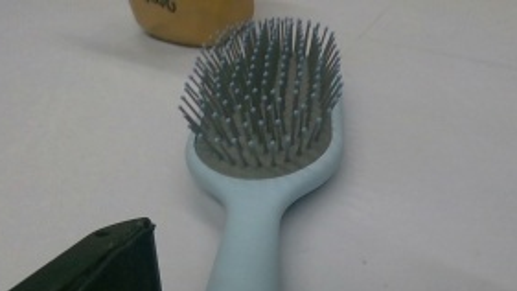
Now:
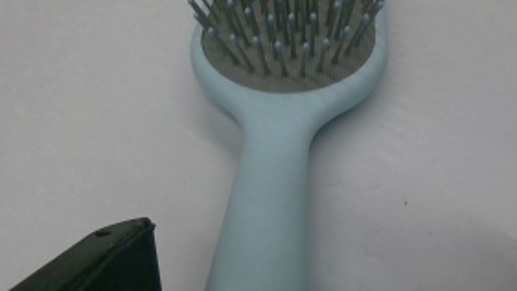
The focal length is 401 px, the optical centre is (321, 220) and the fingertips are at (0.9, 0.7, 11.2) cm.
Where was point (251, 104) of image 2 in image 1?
[232, 188]
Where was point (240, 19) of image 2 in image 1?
[223, 126]
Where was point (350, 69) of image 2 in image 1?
[312, 158]
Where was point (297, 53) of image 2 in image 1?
[268, 149]
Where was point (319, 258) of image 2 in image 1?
out of view
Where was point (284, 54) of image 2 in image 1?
[258, 150]
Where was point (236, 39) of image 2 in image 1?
[220, 141]
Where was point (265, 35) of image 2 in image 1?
[244, 137]
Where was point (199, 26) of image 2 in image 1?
[192, 133]
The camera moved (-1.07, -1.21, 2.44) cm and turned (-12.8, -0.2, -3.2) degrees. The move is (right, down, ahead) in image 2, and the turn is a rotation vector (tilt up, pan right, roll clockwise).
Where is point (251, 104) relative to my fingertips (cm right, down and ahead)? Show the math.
Same point in image 1: (232, 188)
Lens distortion: small
With the camera's turn undone = (232, 188) rotated by (12.8, 0.2, 3.2) degrees = (234, 89)
Parallax in x = 234 − 251 = -17 px
Pixels from centre = 234 − 321 = -87 px
Depth = (focal length × move right − pixels from centre × move ahead) / parallax = (401 × (-1.07) − (-87) × 2.44) / (-17) = (-429.07 − (-212.28)) / (-17) = -216.79 / (-17) = 12.8 cm
Right of the camera = (x − centre x) × depth / focal length = (251 − 321) × 12.8 / 401 = -2.2 cm
Down from the camera = (y − centre y) × depth / focal length = (104 − 220) × 12.8 / 401 = -3.7 cm
Offset = (right, down, depth) − fingertips = (-2.2, -3.7, 12.8) − (0.9, 0.7, 11.2) = (-3.1, -4.4, 1.6) cm
Between the fingers? no
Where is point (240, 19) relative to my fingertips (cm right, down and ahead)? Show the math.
Same point in image 1: (223, 126)
Lens distortion: small
With the camera's turn undone = (223, 126) rotated by (12.8, 0.2, 3.2) degrees = (225, 19)
Parallax in x = 225 − 240 = -15 px
Pixels from centre = 225 − 321 = -96 px
Depth = (focal length × move right − pixels from centre × move ahead) / parallax = (401 × (-1.07) − (-96) × 2.44) / (-15) = (-429.07 − (-234.24)) / (-15) = -194.83 / (-15) = 13.0 cm
Right of the camera = (x − centre x) × depth / focal length = (240 − 321) × 13.0 / 401 = -2.6 cm
Down from the camera = (y − centre y) × depth / focal length = (19 − 220) × 13.0 / 401 = -6.5 cm
Offset = (right, down, depth) − fingertips = (-2.6, -6.5, 13.0) − (0.9, 0.7, 11.2) = (-3.5, -7.2, 1.8) cm
Between the fingers? no
